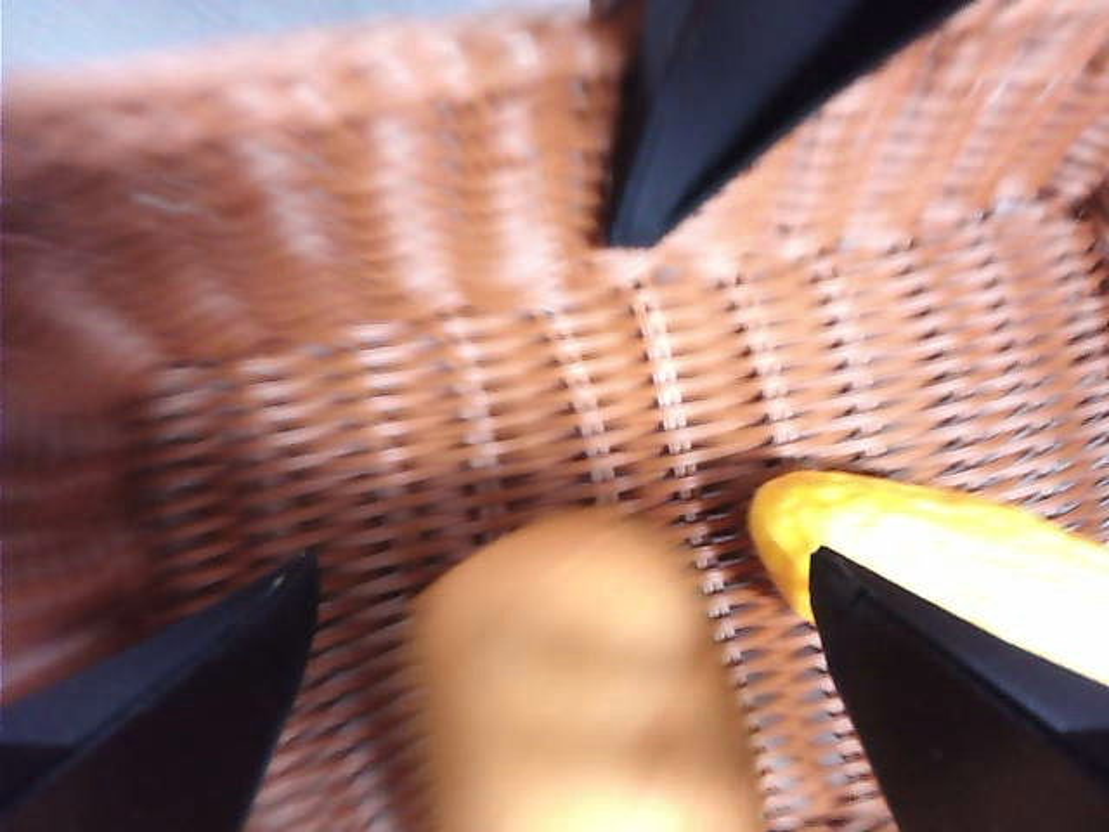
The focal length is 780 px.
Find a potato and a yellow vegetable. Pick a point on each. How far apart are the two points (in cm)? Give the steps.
Potato: pixel (581, 695), depth ~ 13.4 cm
Yellow vegetable: pixel (936, 555), depth ~ 16.4 cm
Gap across the image ~ 7.7 cm
Depth gap = 16.4 - 13.4 = 3.0 cm
Straight-line distance = sqrt(gap across the image**2 + depth gap**2) = sqrt(7.7**2 + 3.0**2) = 8.3 cm
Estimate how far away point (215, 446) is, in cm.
18.1
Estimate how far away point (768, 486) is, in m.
0.177
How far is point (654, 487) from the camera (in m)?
0.187
